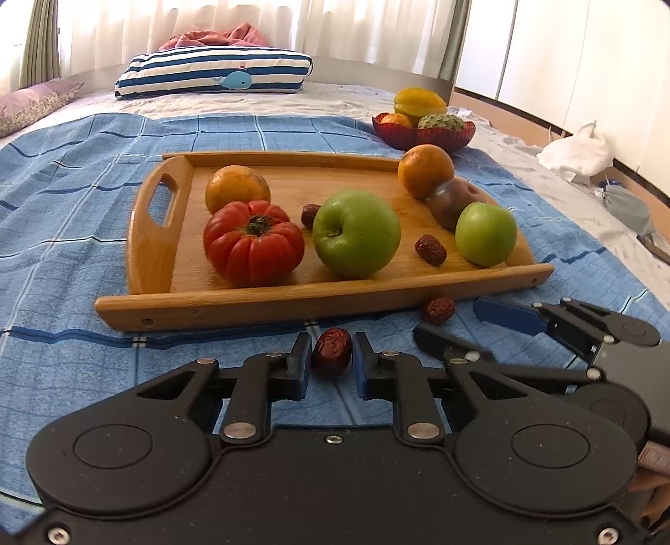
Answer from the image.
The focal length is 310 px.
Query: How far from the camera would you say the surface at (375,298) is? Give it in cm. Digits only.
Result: 19.6
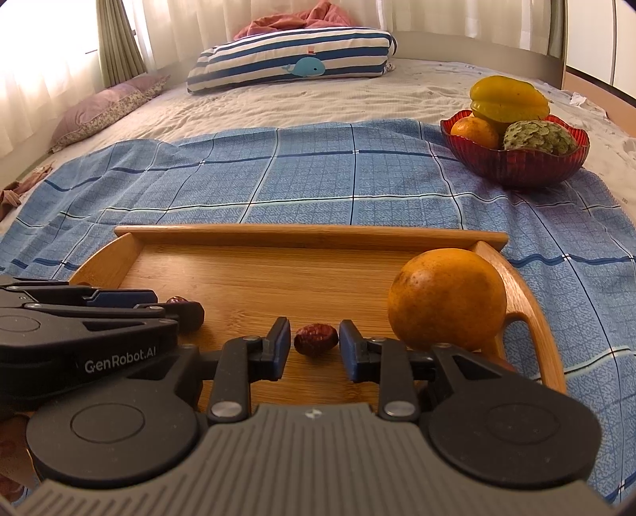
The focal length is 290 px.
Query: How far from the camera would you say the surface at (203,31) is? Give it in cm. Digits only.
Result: 110.9
